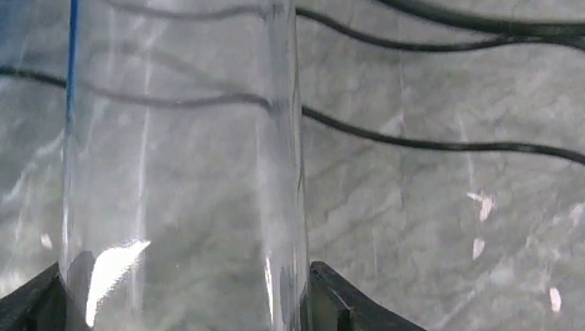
How far away does the rack near 492,26 sit from the point where this was shot? -> 22.0 cm.
Could you work out the distance between the point at 384,198 and the rack near 492,26? -> 7.9 cm.
the depth at the point at 48,41? -> 21.0 cm.
Camera-to-point at 36,93 range? -> 20.6 cm.
Can you tell how far the point at 384,198 is from the camera? -> 20.5 cm.
